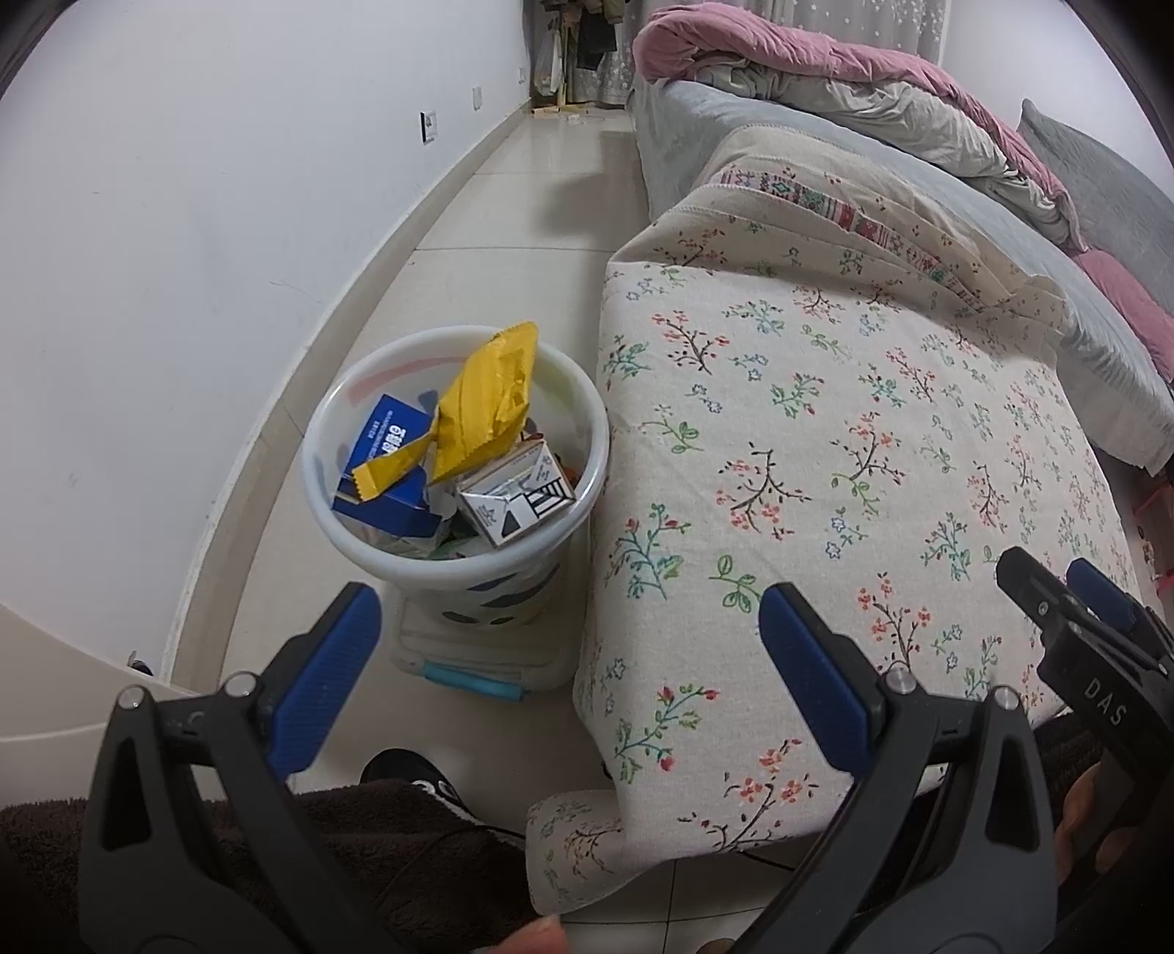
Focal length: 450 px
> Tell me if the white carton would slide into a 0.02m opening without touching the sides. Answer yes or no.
No
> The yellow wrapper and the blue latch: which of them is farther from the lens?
blue latch
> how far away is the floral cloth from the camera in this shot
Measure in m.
0.236
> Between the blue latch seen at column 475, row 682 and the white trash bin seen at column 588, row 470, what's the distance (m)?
0.218
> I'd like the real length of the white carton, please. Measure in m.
0.050
